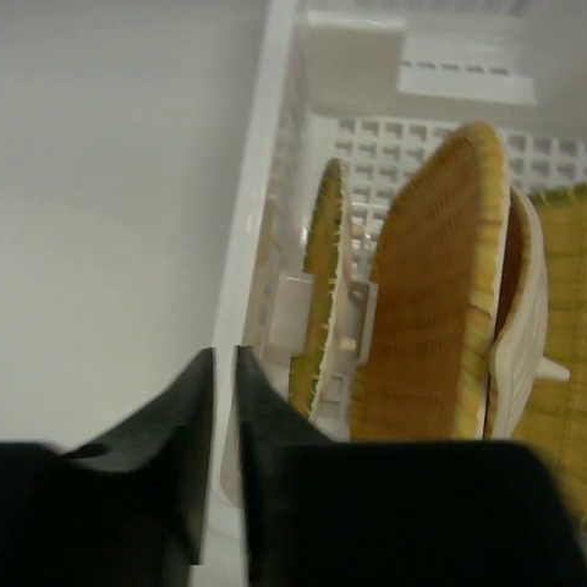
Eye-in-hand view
The small round woven plate @ (x=420, y=388) stays put while the white dish rack @ (x=366, y=82) is moved to it. Is that move closer to the camera or farther from the camera?
Answer: Closer
Would the small round woven plate @ (x=420, y=388) need to move right or left in this photo to end up aligned with the gripper?
Answer: Left
Using the white dish rack @ (x=366, y=82) as the origin, is the small round woven plate @ (x=420, y=388) up or down along the image's vertical axis?
Answer: Down
Horizontally in the image, which side of the white dish rack @ (x=366, y=82) is the gripper on?
Answer: Left
